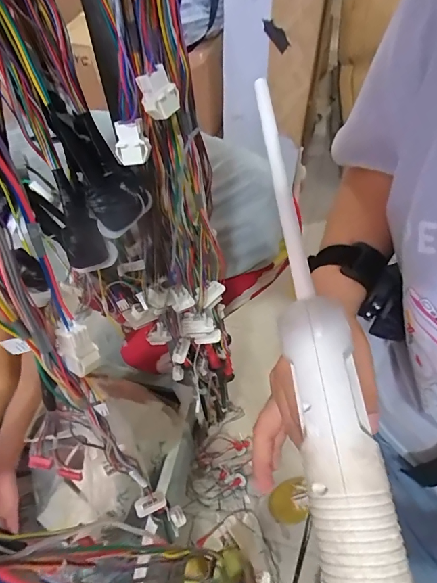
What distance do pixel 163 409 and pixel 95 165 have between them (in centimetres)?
54.0

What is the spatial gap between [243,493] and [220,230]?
0.717 metres

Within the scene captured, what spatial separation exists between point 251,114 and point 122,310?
3.408ft

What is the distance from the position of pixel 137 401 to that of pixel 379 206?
0.531 m

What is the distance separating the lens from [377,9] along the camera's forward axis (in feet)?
4.187

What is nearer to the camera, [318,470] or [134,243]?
[318,470]

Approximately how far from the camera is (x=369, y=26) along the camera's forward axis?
50.85 inches

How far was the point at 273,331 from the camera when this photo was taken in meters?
1.128

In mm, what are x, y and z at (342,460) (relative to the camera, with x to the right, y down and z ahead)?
(59, 82, 191)

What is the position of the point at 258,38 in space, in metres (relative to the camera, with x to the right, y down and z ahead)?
(0.117, -0.761, 1.251)

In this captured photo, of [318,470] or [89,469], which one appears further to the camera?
[89,469]

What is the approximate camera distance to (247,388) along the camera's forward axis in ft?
3.714

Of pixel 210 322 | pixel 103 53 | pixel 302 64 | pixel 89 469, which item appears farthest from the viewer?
pixel 302 64

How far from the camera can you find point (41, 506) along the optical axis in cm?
71.2

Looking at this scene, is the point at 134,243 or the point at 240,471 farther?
the point at 240,471

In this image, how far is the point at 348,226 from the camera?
0.372 metres

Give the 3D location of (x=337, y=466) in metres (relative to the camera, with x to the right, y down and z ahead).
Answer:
(0.057, 0.085, 0.191)

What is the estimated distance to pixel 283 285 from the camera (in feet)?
3.640

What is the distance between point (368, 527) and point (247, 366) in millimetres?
944

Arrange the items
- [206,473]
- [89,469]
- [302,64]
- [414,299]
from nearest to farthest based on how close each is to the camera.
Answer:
[414,299]
[89,469]
[206,473]
[302,64]

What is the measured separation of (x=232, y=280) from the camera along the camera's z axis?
2.411ft

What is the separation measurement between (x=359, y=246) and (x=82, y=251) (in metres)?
0.239

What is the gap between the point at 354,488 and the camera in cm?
18.9
